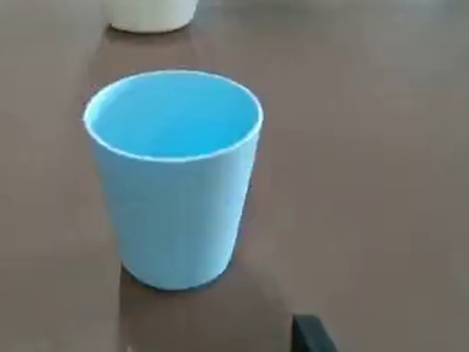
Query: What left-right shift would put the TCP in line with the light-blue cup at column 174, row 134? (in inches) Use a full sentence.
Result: To line the gripper up with the light-blue cup at column 174, row 134, it needs to move 0.4 in right.
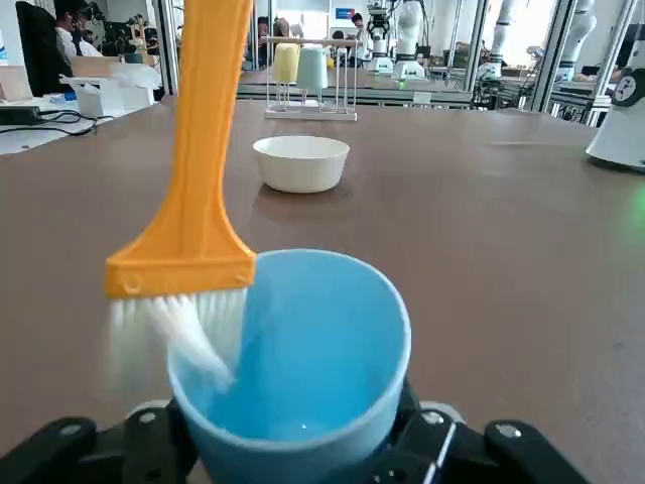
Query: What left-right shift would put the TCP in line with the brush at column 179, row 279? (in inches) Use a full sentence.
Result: To line the gripper up with the brush at column 179, row 279, it needs to move 1.3 in left.
